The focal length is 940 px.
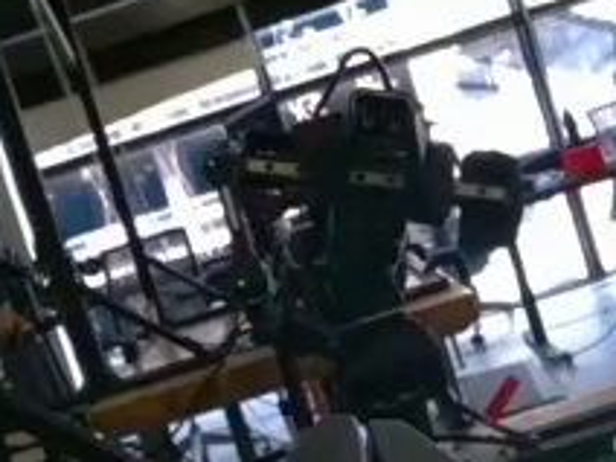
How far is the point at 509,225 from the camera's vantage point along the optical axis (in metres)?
0.625

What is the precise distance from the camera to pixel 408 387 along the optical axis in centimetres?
73.3

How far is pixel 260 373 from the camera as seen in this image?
1.689 m

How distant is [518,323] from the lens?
14.361ft

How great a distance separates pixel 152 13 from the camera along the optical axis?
4689mm

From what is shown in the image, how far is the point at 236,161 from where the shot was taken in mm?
628

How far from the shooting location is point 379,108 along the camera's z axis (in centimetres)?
61.1

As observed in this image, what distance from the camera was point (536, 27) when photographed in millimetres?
4646
